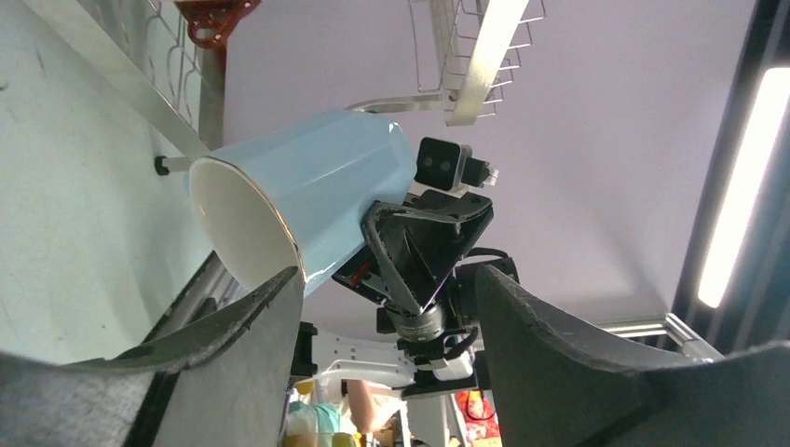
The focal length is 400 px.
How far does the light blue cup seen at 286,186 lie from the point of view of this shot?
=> 170 millimeters or so.
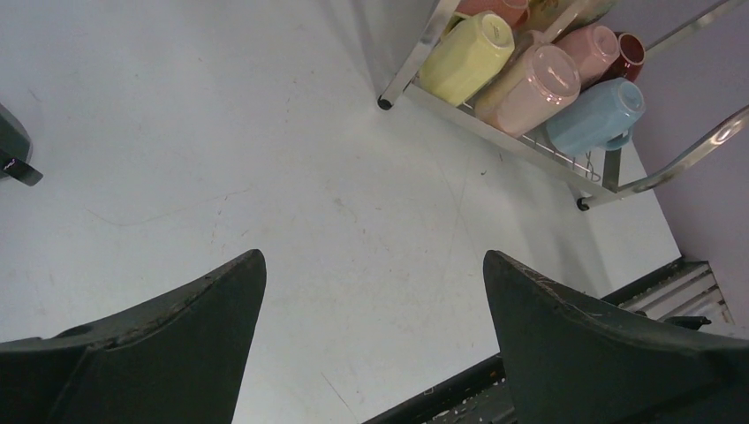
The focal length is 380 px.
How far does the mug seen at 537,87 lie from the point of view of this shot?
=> 448 millimeters or so.
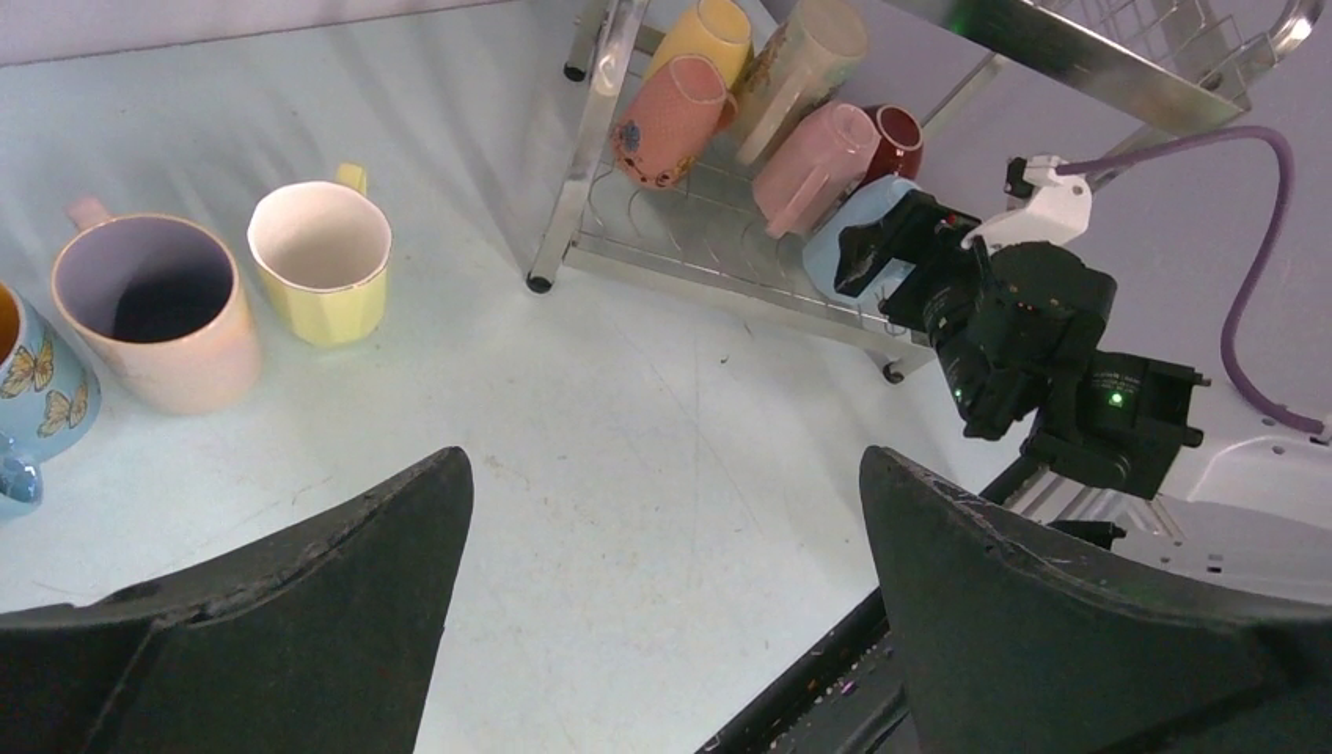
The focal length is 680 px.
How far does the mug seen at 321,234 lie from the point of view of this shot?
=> 464 millimeters or so.
